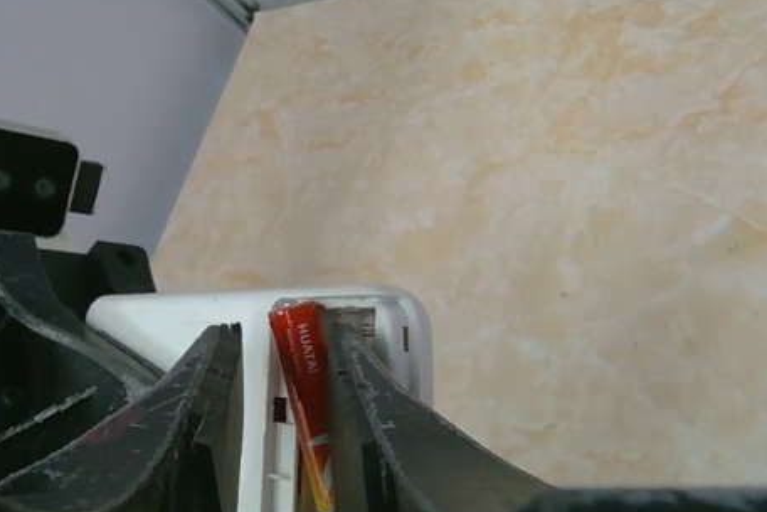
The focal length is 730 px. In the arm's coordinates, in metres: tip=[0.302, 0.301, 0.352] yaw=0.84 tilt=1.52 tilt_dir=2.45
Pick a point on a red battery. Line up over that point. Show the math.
Red battery: pixel (301, 405)
Going straight down, the gripper lands at: (282, 339)
Error right in the picture ≈ 0.001 m
Error up in the picture ≈ -0.013 m
Picture right, in the arm's axes = (cos(yaw), sin(yaw)) = (cos(0.84), sin(0.84)) = (0.667, 0.745)
Picture up, in the arm's axes = (-sin(yaw), cos(yaw)) = (-0.745, 0.667)
Move = error right * picture right + error up * picture up = 0.001 * (0.667, 0.745) + (-0.013) * (-0.745, 0.667) = (0.010, -0.008) m
Goal = tip + move = (0.302, 0.301) + (0.010, -0.008) = (0.312, 0.293) m
Distance to move = sqrt(0.010^2 + (-0.008)^2) = 0.013 m
Lined up before moving (within 0.02 m)? 0.013 < 0.02, so yes
